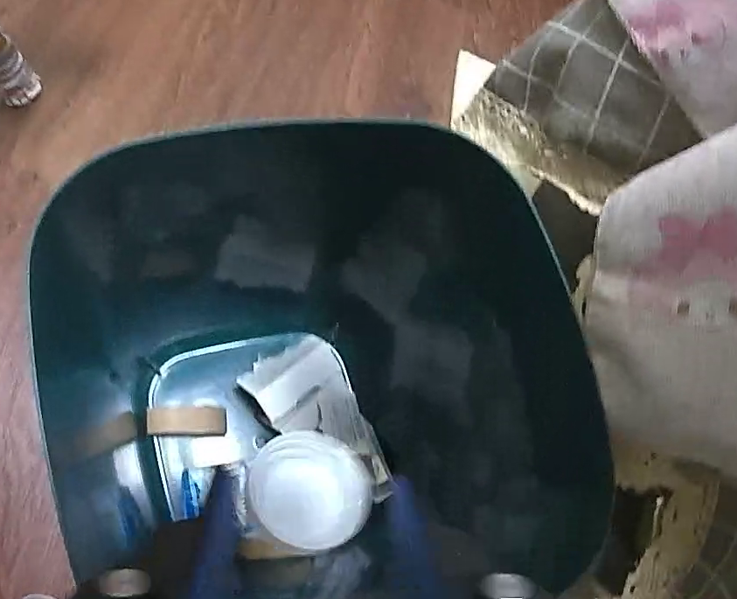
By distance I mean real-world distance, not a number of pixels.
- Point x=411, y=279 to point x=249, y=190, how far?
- 0.134 m
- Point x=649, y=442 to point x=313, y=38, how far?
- 0.606 m
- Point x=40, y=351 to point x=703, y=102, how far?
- 0.309 m
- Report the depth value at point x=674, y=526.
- 0.301 m
